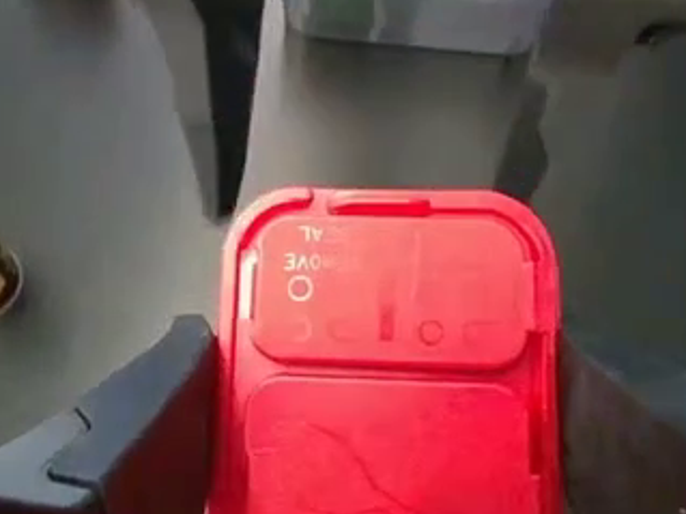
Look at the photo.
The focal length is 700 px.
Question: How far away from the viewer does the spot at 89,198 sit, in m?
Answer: 0.480 m

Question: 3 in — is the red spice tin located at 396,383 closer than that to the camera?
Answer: Nope

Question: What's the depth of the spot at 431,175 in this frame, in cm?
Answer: 49.8 cm

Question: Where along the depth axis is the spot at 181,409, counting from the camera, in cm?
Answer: 7.9 cm

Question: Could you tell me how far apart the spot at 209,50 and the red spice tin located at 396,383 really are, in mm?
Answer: 118 mm

